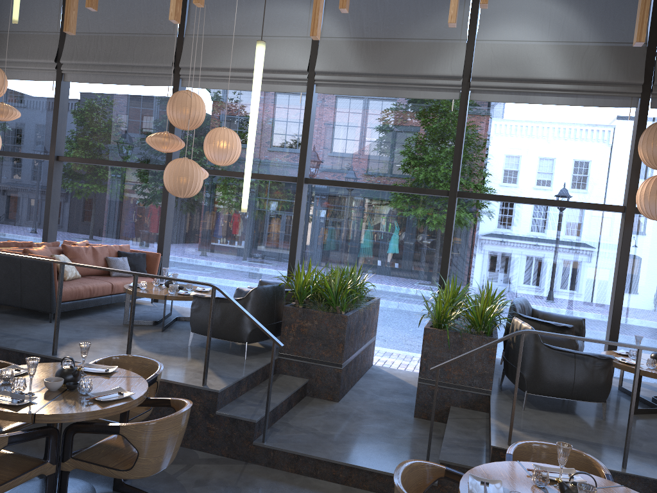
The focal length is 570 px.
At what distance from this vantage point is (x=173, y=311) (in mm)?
7875

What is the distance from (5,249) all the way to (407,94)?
531cm

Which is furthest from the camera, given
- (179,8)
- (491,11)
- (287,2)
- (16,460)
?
(287,2)

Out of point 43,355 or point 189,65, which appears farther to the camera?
point 189,65

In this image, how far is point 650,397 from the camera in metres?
6.00

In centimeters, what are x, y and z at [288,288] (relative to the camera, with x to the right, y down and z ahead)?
(-54, 57, 766)

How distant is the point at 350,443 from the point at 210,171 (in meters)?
4.81

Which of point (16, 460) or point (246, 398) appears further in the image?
point (246, 398)

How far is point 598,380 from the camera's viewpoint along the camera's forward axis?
16.1 feet

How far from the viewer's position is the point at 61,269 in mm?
5099

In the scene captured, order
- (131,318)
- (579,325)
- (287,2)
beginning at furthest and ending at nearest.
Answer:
(287,2) > (579,325) > (131,318)

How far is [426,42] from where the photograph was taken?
735 centimetres

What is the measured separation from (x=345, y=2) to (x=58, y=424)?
12.7 ft

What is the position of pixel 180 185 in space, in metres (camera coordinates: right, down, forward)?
(-1.73, -0.71, 6.64)

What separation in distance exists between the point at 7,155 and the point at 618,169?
2115 cm

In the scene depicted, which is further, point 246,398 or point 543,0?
point 543,0

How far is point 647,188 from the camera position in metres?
5.76

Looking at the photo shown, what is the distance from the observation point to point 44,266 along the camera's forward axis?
6288 mm

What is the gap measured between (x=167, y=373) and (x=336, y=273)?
197 centimetres

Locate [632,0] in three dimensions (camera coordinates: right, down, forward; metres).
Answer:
(3.58, -2.90, 6.71)

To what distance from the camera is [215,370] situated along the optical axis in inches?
206

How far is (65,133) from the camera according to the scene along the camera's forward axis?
9.07 meters

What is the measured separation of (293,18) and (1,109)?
13.8ft
